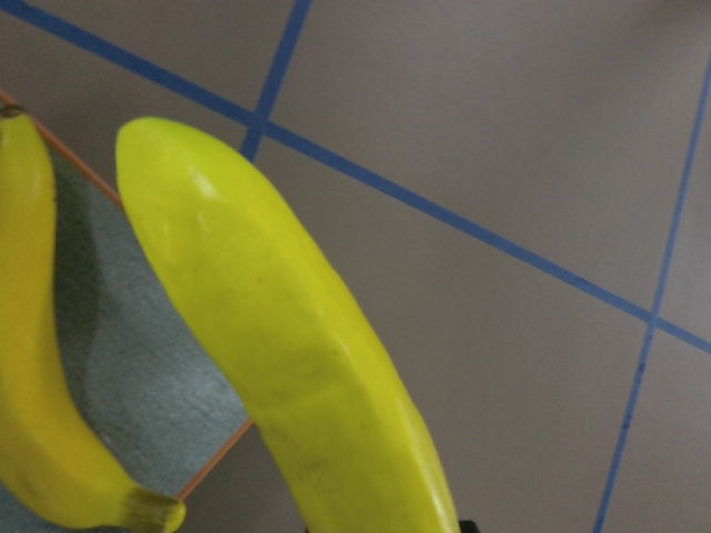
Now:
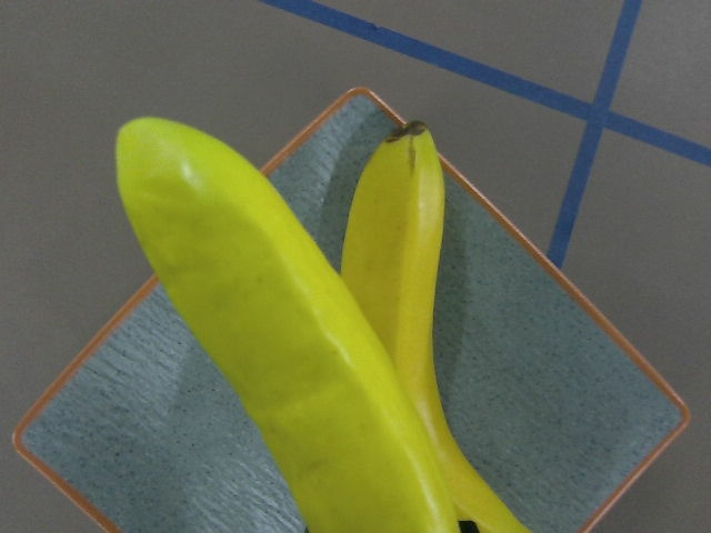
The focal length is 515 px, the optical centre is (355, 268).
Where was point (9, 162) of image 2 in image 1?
out of view
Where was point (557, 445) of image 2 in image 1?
[182, 410]
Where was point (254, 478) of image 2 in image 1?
out of view
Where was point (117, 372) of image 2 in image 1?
out of view
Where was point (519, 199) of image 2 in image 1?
hidden
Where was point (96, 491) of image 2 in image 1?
out of view
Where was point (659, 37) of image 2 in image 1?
[319, 66]
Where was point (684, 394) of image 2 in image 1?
hidden
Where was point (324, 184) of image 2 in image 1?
out of view
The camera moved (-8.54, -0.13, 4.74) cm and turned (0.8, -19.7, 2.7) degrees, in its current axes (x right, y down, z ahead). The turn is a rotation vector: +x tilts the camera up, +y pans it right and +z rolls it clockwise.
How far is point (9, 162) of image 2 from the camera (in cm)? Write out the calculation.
Same point in image 1: out of view, so can't triangulate
Estimated depth ≈ 26.8 cm
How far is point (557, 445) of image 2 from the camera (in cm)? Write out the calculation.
Same point in image 1: (182, 410)
Lens distortion: small
Without the rotation = (182, 410) rotated by (-0.8, 19.7, -2.7) degrees = (371, 414)
Parallax in x = 371 - 557 = -186 px
Pixels from centre = 371 - 355 = 16 px
Depth = (focal length * move right - pixels from centre * move ahead) / parallax = (515 * (-8.54) - 16 * 4.74) / (-186) = (-4398.1 - 75.84) / (-186) = -4473.94 / (-186) = 24.1 cm
